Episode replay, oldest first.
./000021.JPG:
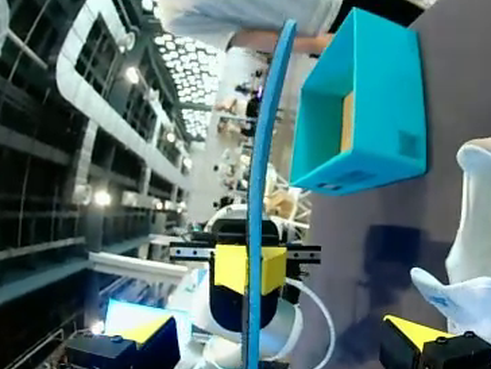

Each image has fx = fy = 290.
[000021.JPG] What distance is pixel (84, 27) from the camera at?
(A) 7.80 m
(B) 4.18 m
B
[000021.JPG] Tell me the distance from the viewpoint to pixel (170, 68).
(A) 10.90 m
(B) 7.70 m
B
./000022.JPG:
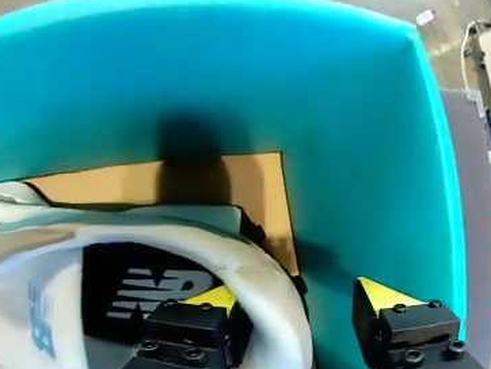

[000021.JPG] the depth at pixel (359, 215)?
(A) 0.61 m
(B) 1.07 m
A
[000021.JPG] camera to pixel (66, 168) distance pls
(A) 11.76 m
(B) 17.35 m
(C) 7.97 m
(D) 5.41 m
D
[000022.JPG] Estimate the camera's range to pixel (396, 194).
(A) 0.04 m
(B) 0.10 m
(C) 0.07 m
B
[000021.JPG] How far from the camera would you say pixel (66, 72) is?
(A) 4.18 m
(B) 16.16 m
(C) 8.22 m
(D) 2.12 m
A
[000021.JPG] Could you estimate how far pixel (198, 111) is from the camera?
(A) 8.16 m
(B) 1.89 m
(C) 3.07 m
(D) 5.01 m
A
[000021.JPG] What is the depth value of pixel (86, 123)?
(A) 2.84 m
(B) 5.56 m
B
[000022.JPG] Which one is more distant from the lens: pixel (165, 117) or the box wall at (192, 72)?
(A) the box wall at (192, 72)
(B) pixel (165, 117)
B
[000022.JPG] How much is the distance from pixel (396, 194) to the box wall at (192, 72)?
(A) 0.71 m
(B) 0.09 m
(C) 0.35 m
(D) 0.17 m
B
